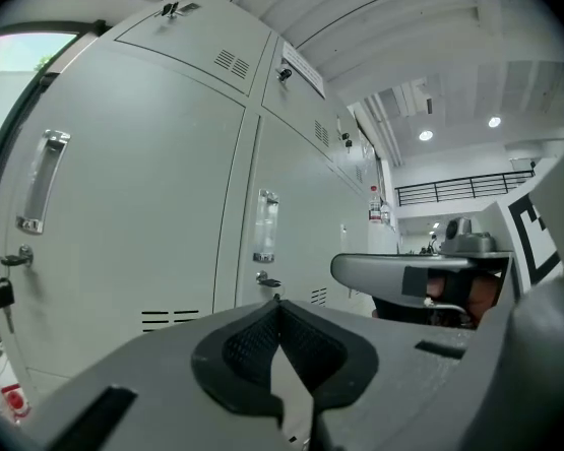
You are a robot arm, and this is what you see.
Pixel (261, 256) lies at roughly 9 inches from the camera.
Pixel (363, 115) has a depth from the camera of 139 inches.
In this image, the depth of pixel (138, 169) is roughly 5 inches.
